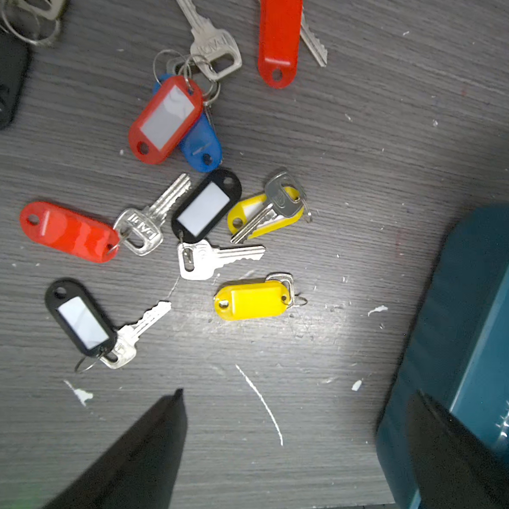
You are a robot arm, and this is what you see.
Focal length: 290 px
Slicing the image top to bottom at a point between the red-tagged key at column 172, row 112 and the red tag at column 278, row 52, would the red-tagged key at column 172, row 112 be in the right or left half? left
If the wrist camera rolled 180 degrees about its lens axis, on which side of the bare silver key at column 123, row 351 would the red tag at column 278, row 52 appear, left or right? left
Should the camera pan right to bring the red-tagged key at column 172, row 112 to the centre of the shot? no
